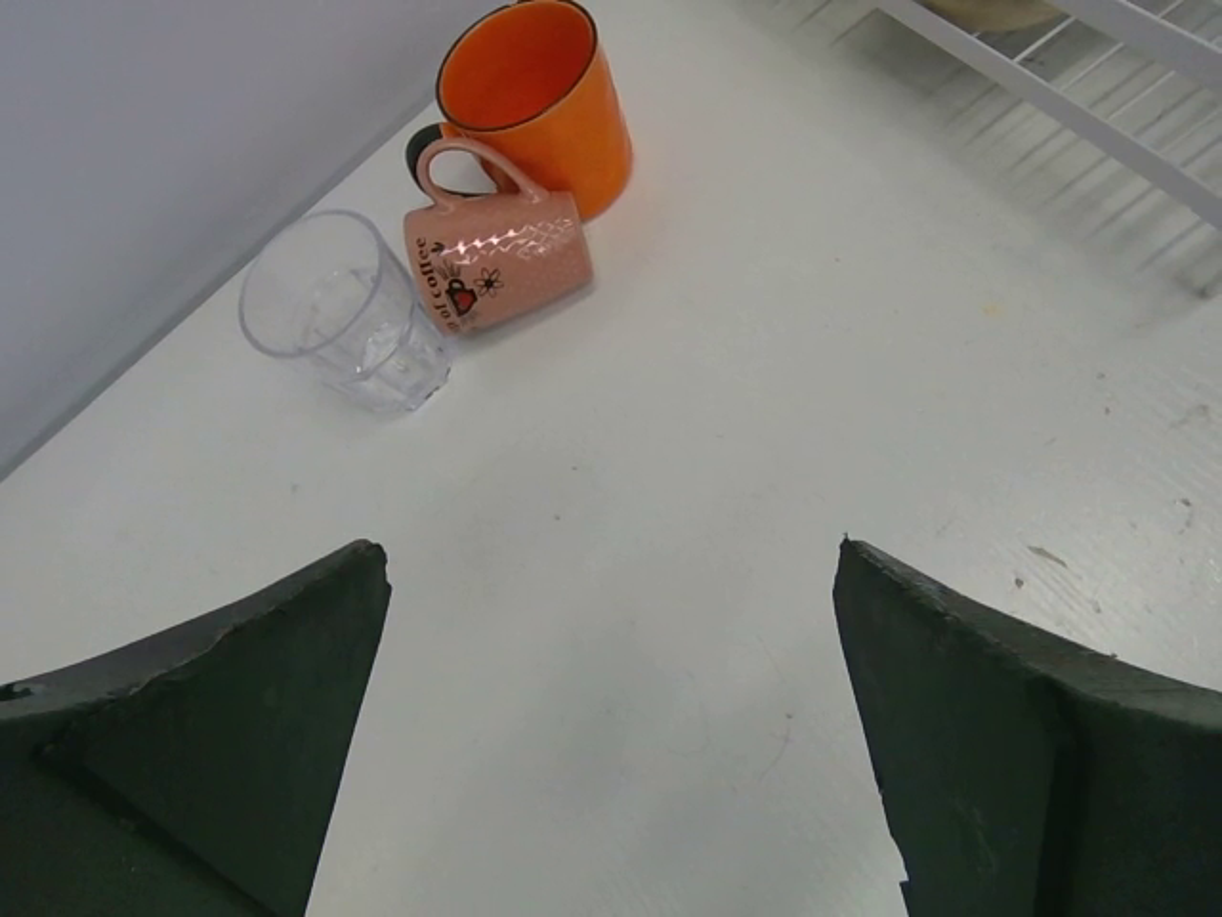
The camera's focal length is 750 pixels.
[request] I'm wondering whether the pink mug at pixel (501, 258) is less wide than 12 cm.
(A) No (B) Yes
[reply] (B)
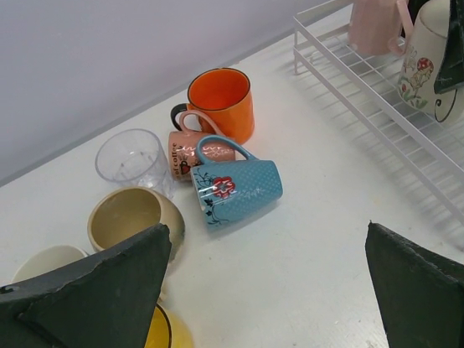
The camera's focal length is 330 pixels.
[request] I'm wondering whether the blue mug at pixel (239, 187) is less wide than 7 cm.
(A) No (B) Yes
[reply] (A)
